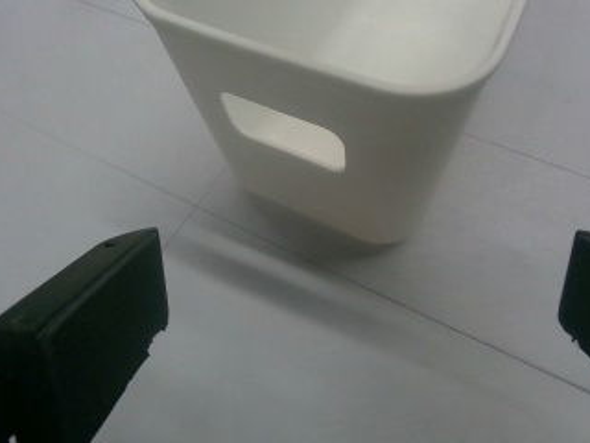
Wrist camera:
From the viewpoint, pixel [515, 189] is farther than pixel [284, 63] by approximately 0.087m.
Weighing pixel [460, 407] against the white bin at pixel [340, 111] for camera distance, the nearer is the white bin at pixel [340, 111].
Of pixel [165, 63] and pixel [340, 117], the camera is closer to pixel [340, 117].
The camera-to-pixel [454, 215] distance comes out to 0.173m.
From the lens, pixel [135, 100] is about 0.224m away.
